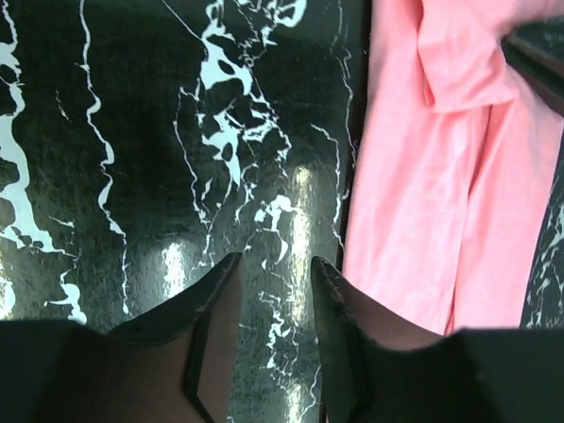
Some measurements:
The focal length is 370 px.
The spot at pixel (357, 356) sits 3in from the camera.
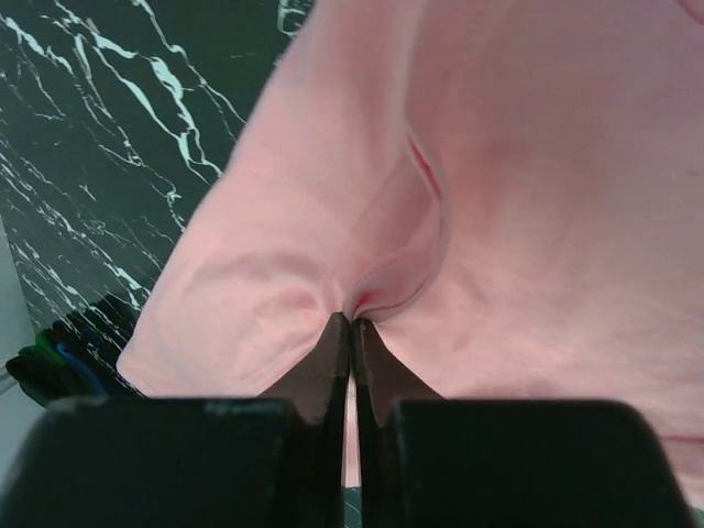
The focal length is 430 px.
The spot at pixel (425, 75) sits 5in from the camera.
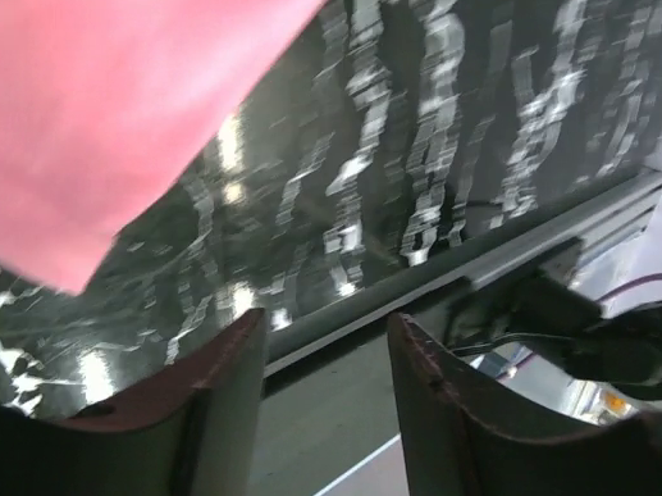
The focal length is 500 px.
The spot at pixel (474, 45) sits 11in from the camera.
